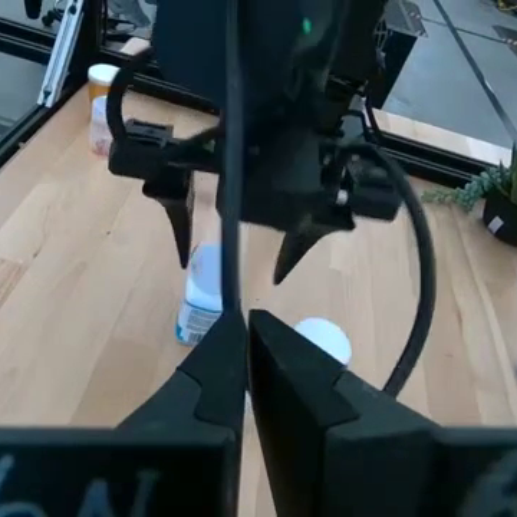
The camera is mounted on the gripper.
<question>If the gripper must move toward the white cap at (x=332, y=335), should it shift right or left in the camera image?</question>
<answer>right</answer>
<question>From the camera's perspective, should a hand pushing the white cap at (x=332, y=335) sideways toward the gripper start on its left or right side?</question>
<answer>right</answer>
